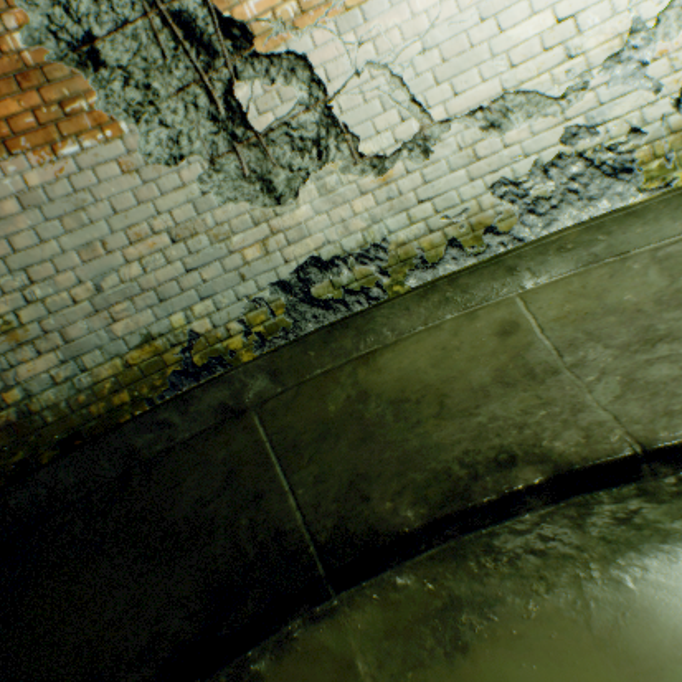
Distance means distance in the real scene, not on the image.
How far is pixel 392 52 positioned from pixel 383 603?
2782mm

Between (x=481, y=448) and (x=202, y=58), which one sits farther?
(x=202, y=58)

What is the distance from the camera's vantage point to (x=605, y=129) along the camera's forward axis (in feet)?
9.46

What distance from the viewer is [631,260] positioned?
2.85 metres

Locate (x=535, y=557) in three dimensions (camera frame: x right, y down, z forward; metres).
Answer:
(0.65, 0.72, 1.75)

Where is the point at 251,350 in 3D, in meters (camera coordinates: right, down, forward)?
(-0.57, 0.07, 3.33)

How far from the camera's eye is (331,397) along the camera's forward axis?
3053mm

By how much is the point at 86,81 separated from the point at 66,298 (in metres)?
1.20

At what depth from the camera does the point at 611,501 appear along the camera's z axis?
1864mm

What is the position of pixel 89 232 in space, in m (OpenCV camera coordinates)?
(-1.43, -0.62, 3.01)

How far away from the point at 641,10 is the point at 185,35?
2365 mm

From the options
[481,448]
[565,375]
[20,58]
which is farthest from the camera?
[20,58]

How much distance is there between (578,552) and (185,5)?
3.26 meters

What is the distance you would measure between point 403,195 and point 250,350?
1338 millimetres

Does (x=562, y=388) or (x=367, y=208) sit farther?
(x=367, y=208)

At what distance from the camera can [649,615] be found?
1392 mm

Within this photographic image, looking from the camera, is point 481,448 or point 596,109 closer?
point 481,448

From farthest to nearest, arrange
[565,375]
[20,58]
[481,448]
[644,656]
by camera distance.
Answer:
[20,58] → [565,375] → [481,448] → [644,656]

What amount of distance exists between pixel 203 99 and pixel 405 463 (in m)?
2.32

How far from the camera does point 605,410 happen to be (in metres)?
2.17

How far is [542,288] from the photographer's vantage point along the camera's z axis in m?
3.02

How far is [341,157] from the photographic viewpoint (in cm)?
316

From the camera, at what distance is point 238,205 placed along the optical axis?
3190mm
